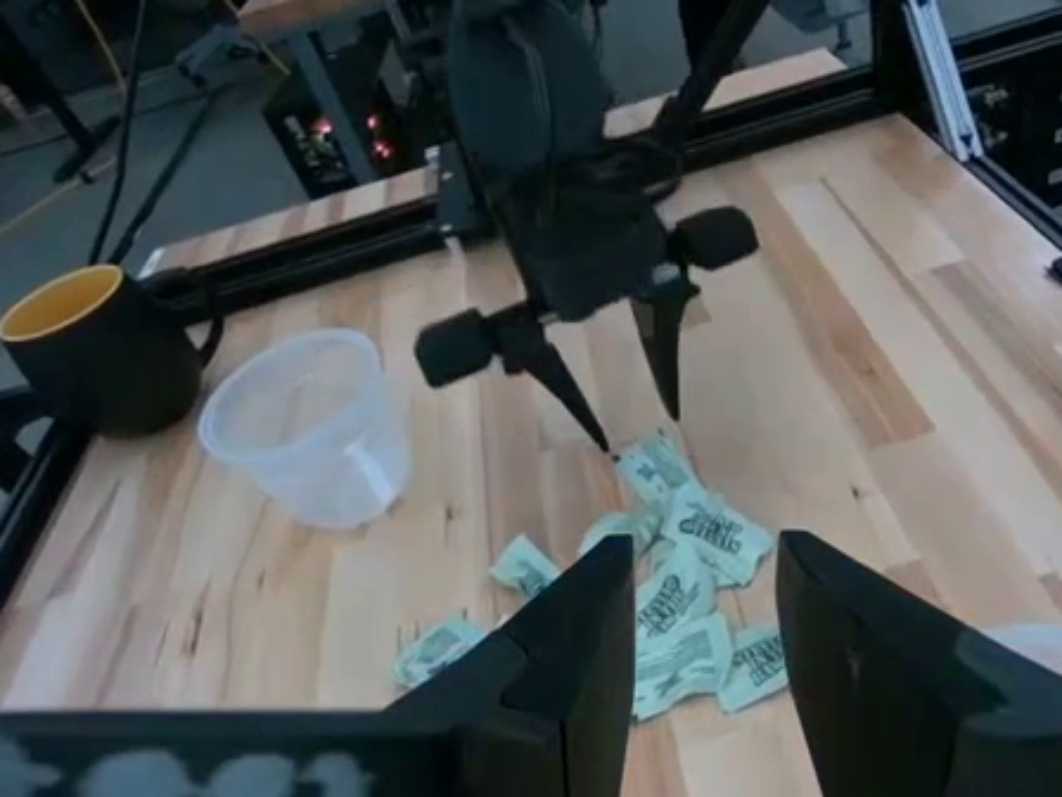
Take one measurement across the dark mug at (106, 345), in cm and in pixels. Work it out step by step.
Physical size ≈ 11.4 cm
Edge pixels: (90, 425), (122, 271)
Size in the image = √((122 - 90)² + (425 - 271)²) = 157 px
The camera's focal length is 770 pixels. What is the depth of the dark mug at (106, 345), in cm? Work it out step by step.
Depth = focal length × physical size / size in the image = 770 × 11.4 / 157 = 55.9 cm
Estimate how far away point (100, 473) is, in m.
0.562
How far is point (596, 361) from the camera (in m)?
0.532
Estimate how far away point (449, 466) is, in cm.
48.7
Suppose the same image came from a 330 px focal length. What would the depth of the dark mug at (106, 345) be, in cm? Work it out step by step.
Depth = focal length × physical size / size in the image = 330 × 11.4 / 157 = 24.0 cm
